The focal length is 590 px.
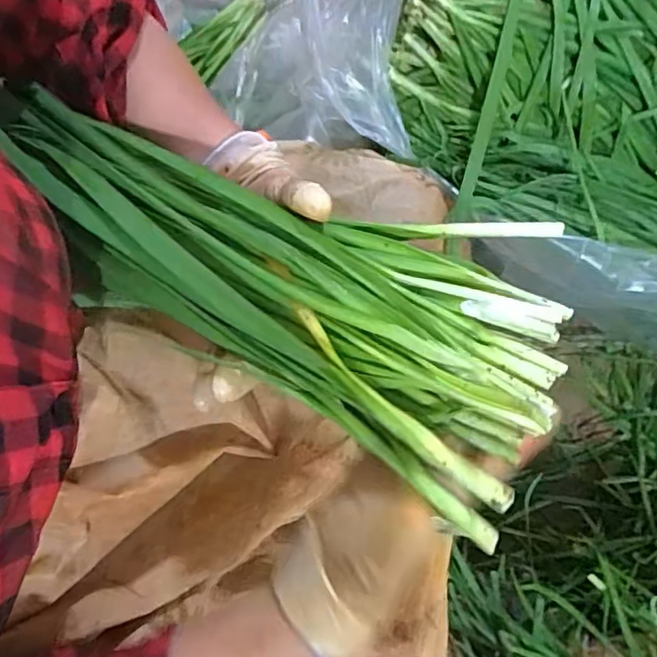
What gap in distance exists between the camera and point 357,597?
28.6 centimetres

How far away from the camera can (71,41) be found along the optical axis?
356mm

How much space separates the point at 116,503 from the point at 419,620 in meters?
0.251

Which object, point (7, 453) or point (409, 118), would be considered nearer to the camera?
point (7, 453)

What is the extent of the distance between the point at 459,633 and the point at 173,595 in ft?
1.084

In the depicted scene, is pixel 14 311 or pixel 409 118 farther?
pixel 409 118

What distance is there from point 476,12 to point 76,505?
0.455 meters

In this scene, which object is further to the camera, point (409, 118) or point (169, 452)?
point (409, 118)

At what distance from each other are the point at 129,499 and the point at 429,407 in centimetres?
18.4

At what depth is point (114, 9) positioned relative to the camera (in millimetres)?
354

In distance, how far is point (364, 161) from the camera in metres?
0.508

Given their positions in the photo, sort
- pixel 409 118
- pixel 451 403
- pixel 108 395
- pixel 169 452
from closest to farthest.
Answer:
pixel 451 403, pixel 108 395, pixel 169 452, pixel 409 118

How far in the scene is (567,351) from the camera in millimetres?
874

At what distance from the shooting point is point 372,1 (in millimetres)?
520

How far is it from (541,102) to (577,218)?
0.106 m

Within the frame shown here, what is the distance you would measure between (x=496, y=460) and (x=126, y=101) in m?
0.310

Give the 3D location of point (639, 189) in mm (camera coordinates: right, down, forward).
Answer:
(283, -127, 512)

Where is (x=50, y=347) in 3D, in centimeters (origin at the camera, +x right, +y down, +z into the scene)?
(-12.3, 0.8, 27.1)

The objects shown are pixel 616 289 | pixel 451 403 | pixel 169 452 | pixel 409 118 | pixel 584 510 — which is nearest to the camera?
pixel 451 403

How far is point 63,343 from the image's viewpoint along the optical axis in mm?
273

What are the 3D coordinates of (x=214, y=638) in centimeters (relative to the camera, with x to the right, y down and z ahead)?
(-5.7, 15.7, 31.0)

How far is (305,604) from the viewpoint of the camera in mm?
298

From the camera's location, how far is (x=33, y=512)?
26.1 centimetres
